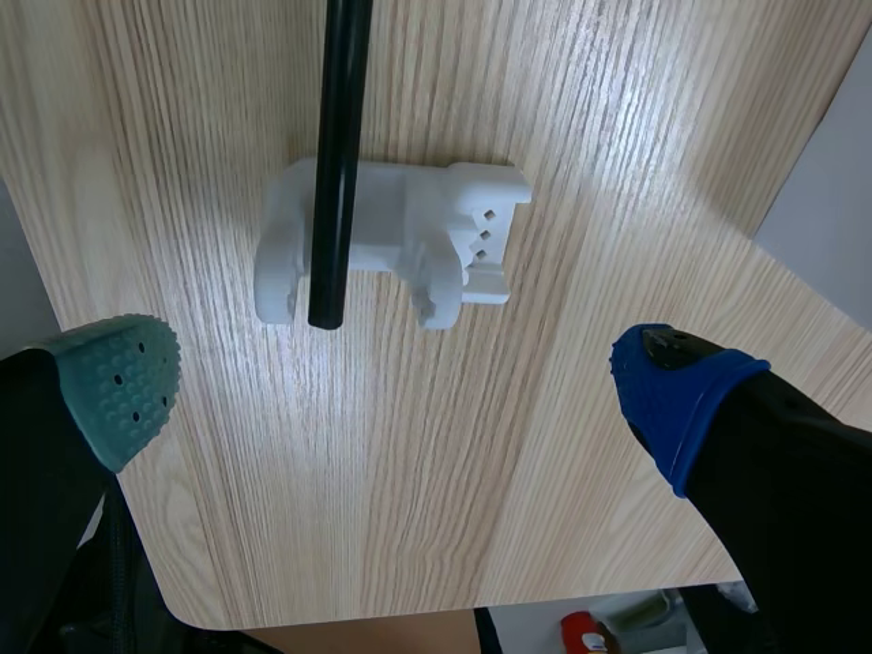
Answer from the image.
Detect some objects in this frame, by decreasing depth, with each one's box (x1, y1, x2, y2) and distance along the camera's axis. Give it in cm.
1. white plastic bracket: [253, 158, 531, 330], 16.6 cm
2. black rod: [308, 0, 372, 330], 13.3 cm

